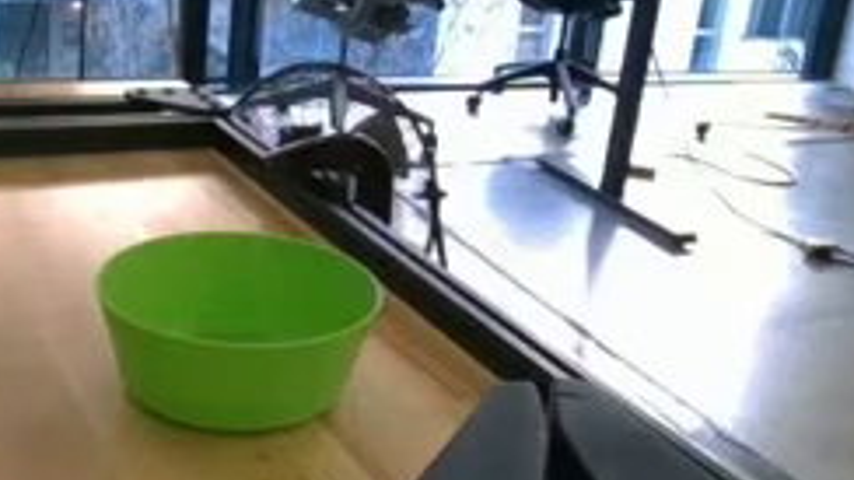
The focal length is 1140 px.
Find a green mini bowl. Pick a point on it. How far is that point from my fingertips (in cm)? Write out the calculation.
Where the fingertips would meet: at (552, 427), depth: about 10.9 cm
Green mini bowl: at (239, 313), depth: about 52.7 cm
Forward = object depth - fingertip depth = 52.7 - 10.9 = 41.8 cm
Right of the fingertips: about -10.5 cm
Down from the fingertips: about 1.8 cm
Distance = sqrt(forward^2 + right^2 + down^2) = sqrt(41.8^2 + (-10.5)^2 + 1.8^2) = 43.1 cm
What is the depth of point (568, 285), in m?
2.96
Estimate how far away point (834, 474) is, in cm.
222.4
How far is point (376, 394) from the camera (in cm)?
50.1
